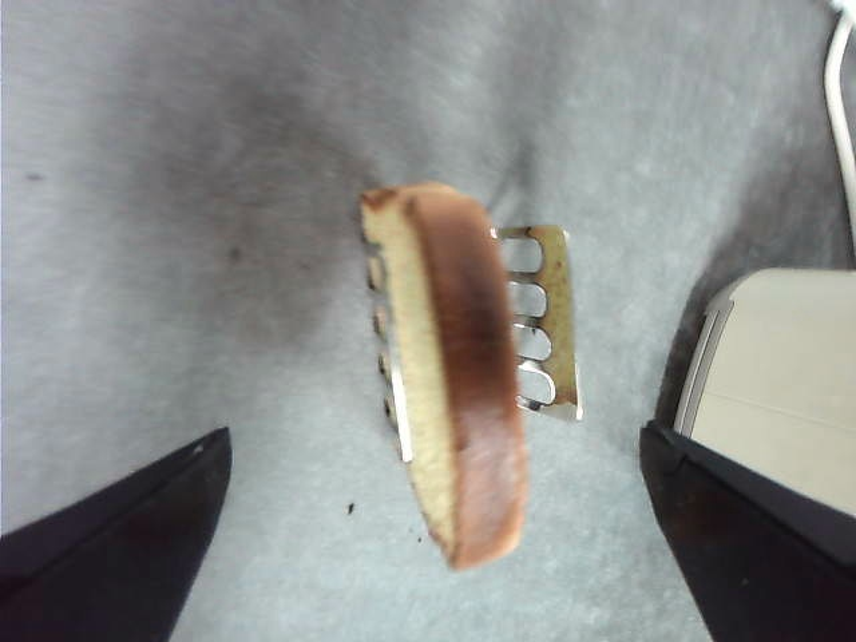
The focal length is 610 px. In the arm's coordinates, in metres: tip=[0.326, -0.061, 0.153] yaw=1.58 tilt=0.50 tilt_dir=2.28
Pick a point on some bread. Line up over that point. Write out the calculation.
Bread: pixel (447, 293)
Where the gripper would land: (310, 371)
Gap right in the picture: about 0.004 m
Gap up in the picture: about 0.033 m
Picture right, in the arm's axes = (cos(yaw), sin(yaw)) = (cos(1.58), sin(1.58)) = (-0.009, 1.000)
Picture up, in the arm's axes = (-sin(yaw), cos(yaw)) = (-1.000, -0.009)
Move = gap right * picture right + gap up * picture up = 0.004 * (-0.009, 1.000) + 0.033 * (-1.000, -0.009) = (-0.033, 0.004) m
Target = tip + move = (0.326, -0.061) + (-0.033, 0.004) = (0.293, -0.057) m
Length of the move = sqrt((-0.033)^2 + 0.004^2) = 0.033 m
Lined up before the move (within 0.02 m)? 0.033 >= 0.02, so no
